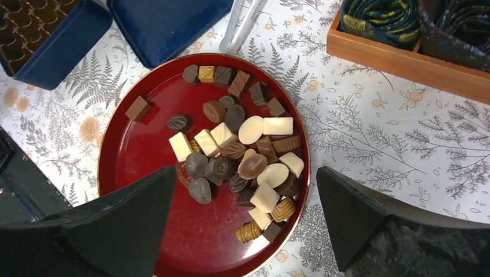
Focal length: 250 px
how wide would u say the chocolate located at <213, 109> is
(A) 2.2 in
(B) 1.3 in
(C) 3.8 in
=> (B) 1.3 in
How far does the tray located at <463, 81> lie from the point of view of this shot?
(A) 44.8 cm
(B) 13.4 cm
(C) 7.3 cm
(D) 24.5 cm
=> (D) 24.5 cm
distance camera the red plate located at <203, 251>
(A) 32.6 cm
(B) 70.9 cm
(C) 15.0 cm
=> (A) 32.6 cm
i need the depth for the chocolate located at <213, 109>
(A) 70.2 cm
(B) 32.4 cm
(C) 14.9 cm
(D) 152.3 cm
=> (B) 32.4 cm
